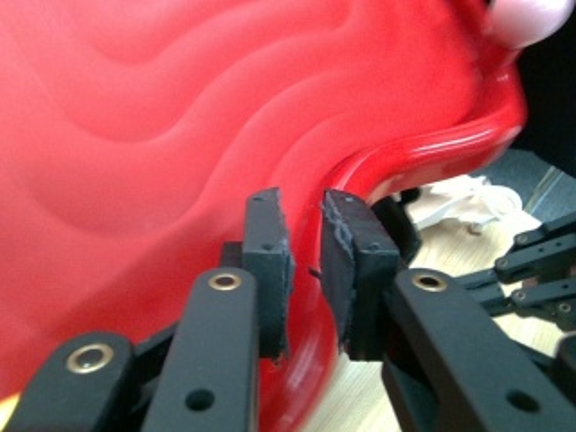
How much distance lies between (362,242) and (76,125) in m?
0.090

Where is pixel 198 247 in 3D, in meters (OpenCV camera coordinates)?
(-0.029, 0.010, 0.126)

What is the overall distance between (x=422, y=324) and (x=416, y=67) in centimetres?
15.3

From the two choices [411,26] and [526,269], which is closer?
[411,26]

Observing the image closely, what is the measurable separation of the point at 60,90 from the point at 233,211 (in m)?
0.064

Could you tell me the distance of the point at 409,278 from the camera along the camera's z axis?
7.6 centimetres

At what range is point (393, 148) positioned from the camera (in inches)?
5.98

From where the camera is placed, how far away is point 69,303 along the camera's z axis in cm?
10.5

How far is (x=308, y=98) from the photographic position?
0.155m

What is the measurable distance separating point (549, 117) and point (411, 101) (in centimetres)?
138.5

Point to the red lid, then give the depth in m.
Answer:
[62, 135], 0.109 m

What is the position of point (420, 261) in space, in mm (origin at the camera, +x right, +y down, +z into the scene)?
(169, 59, 512)

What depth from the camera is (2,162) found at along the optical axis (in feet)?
0.330

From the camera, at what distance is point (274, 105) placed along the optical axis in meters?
0.147

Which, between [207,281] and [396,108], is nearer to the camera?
[207,281]

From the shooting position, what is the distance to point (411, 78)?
0.181m

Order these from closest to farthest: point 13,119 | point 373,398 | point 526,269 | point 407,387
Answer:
point 407,387, point 13,119, point 526,269, point 373,398

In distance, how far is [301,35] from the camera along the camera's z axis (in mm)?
159
